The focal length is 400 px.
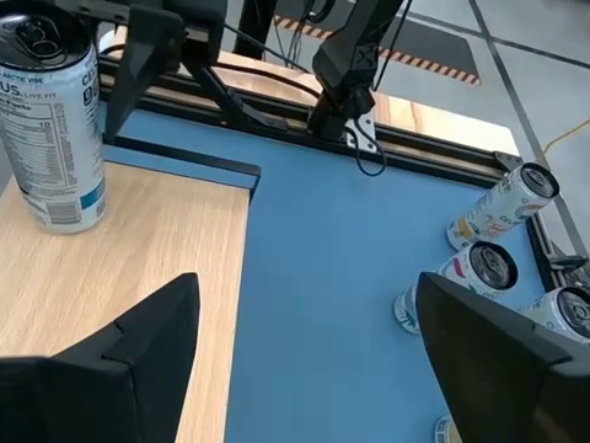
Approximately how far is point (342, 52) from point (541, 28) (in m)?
3.69

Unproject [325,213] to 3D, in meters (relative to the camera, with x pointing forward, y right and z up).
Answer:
(0.569, 0.042, 0.011)

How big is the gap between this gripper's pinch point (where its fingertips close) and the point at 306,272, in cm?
40.4

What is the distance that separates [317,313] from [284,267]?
0.228 feet

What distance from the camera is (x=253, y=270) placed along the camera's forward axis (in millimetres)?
488

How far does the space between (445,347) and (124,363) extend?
68 mm

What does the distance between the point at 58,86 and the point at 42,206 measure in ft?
0.34

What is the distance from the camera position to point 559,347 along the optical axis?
6.8 centimetres

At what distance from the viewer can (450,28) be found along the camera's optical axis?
2906 mm

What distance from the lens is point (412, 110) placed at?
2.444ft

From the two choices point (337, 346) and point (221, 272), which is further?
point (337, 346)

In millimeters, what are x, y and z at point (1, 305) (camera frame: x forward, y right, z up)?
(254, -195, -56)

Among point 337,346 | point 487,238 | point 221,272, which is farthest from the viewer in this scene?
point 487,238

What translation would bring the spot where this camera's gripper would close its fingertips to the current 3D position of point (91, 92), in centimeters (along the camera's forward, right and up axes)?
(9.7, -11.4, 8.7)

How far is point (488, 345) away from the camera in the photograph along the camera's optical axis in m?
0.08

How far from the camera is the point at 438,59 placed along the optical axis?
263.8 cm

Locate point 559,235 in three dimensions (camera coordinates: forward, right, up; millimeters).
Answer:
(2101, 1366, -74)

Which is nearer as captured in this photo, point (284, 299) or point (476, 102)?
point (284, 299)

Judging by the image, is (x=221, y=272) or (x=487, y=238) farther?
(x=487, y=238)

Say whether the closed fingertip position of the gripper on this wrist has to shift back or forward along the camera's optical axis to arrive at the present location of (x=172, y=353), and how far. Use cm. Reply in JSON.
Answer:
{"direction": "back", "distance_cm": 3.0}

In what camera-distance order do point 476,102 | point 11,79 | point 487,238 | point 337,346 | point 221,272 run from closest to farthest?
1. point 11,79
2. point 221,272
3. point 337,346
4. point 487,238
5. point 476,102

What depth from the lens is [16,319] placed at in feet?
0.83

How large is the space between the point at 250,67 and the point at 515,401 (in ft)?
2.23

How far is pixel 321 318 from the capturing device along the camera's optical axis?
0.48m

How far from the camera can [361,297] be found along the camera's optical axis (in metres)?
0.52

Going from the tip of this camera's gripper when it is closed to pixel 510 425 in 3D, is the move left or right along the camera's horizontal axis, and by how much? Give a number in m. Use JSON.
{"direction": "right", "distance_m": 0.032}

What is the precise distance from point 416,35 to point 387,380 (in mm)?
2764
